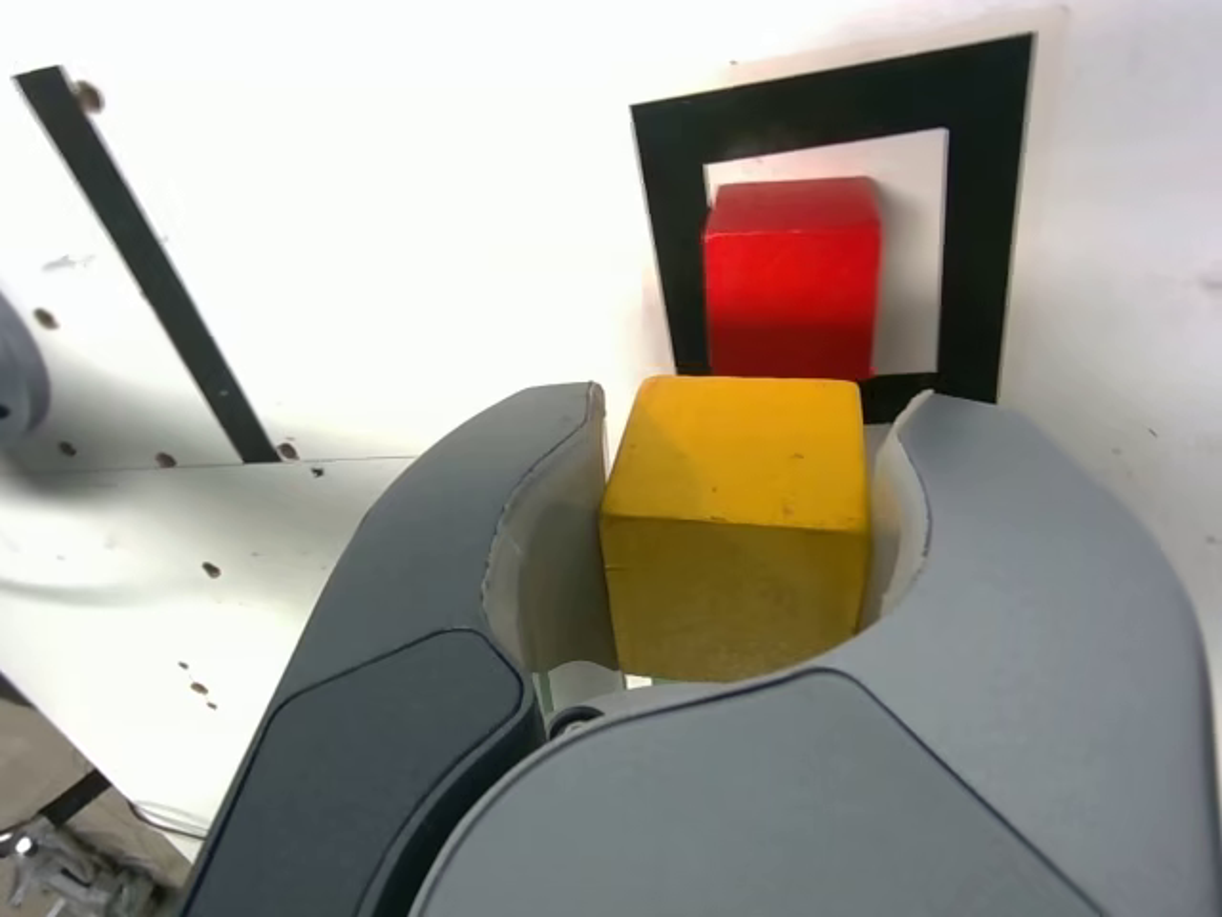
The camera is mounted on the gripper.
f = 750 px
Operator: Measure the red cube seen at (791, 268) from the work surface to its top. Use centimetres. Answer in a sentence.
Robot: Its top is 4.1 centimeters up.
